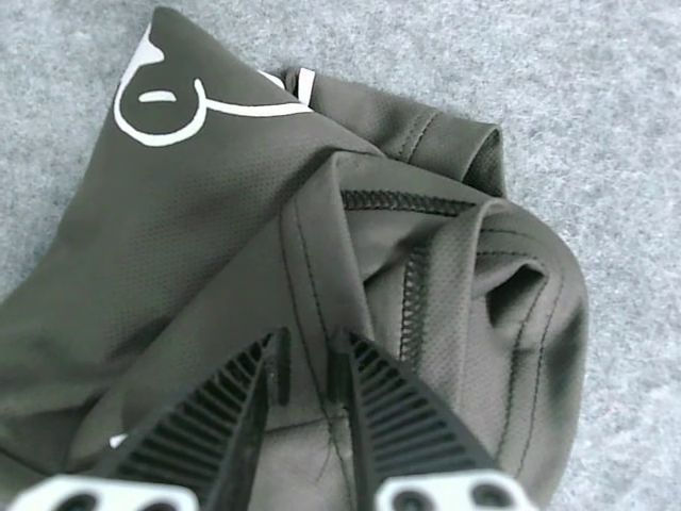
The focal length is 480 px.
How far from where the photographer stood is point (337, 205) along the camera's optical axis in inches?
5.04

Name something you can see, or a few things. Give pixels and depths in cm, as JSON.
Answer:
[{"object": "dark shirt", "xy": [213, 213], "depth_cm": 14.7}]

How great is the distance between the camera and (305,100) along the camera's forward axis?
174mm

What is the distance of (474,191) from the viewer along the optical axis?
14.0cm

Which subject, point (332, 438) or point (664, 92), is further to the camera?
point (664, 92)

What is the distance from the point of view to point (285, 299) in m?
0.131

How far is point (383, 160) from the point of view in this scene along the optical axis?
0.145m

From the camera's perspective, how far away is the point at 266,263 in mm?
135

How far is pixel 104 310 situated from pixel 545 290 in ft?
0.417

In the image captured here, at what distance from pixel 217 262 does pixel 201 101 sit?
0.052 metres

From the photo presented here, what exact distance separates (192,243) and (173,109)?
0.148 ft

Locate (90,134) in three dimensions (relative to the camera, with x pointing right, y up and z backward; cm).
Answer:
(-9.3, 4.5, -18.7)

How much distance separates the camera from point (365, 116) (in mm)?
170

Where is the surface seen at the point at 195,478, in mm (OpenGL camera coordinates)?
(-23, -37, -80)

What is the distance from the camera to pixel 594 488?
16.0 cm

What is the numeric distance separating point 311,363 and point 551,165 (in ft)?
0.373
